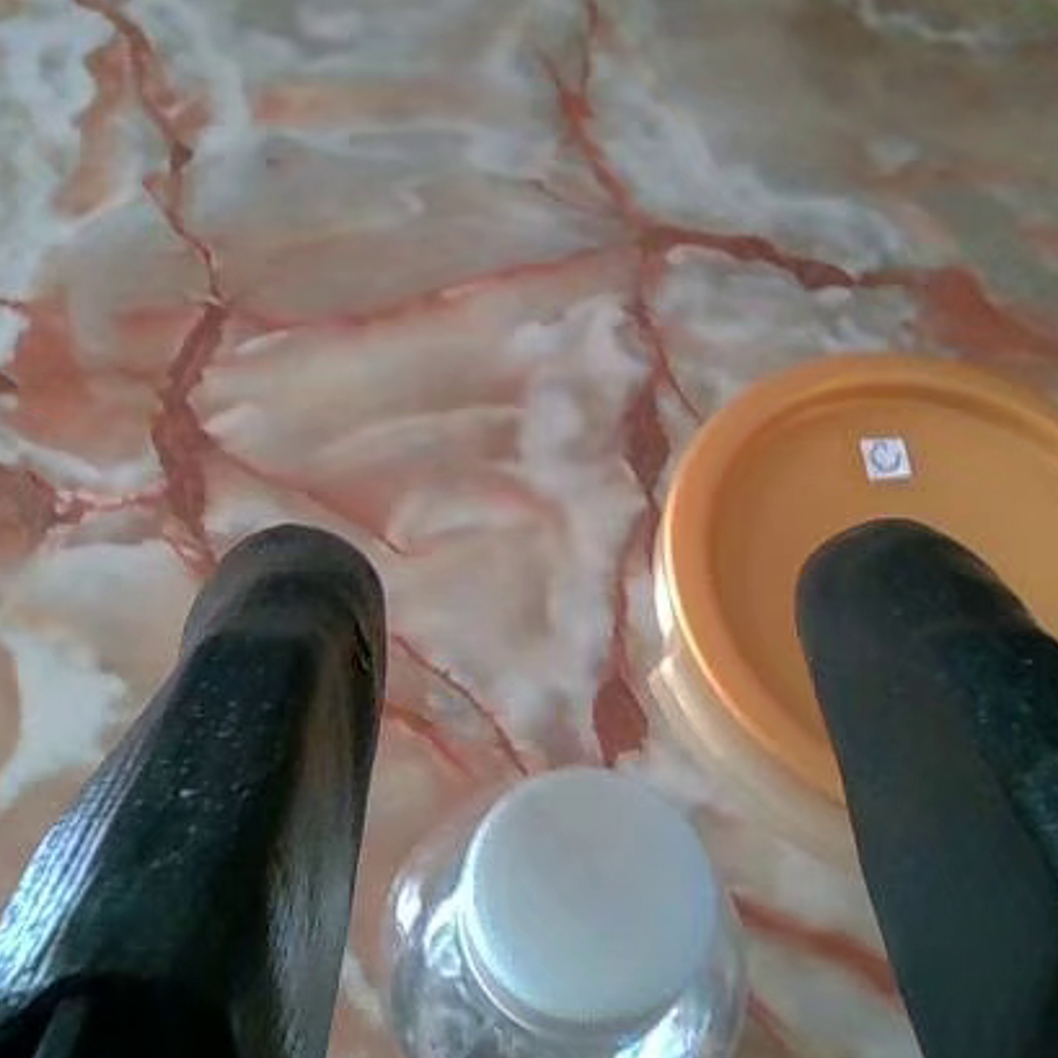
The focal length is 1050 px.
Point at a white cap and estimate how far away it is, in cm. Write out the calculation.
Position in the image: (593, 901)
Opposite edges: (589, 769), (589, 1023)
Span in pixels = 1023 − 769 = 254 px
Real span ≈ 2.9 cm
Distance from the camera = focal length × real span ÷ span in pixels = 1050 × 2.9 ÷ 254 = 12.0 cm
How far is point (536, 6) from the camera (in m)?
0.457
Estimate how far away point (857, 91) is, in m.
0.436
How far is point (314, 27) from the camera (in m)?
0.439
